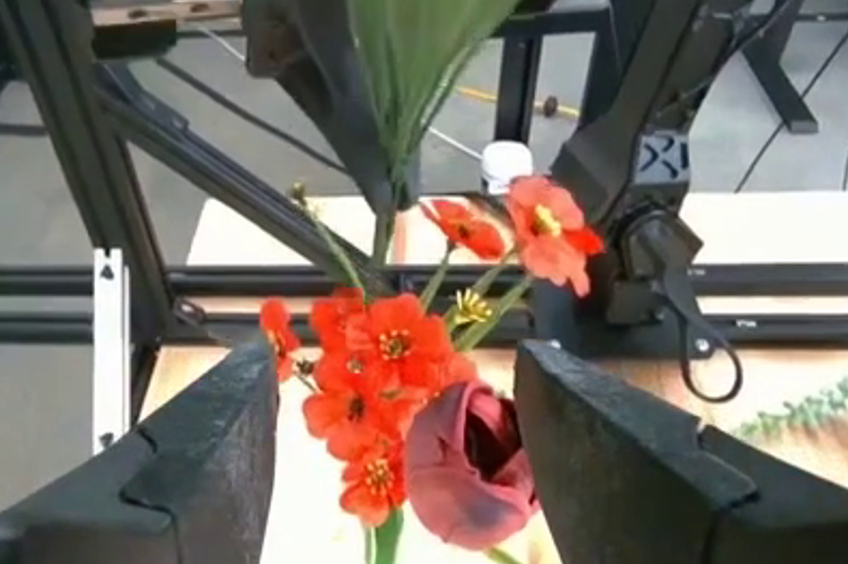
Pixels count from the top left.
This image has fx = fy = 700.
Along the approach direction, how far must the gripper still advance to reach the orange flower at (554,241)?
13.0 cm
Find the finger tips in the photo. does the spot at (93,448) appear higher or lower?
Lower
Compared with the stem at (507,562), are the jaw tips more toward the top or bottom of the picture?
Top
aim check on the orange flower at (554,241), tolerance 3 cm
Nope
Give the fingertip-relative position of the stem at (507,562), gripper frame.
Right: 8.7 cm, down: 26.6 cm, forward: 22.3 cm
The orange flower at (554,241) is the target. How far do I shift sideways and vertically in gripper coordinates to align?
Right: 6.3 cm, down: 2.7 cm
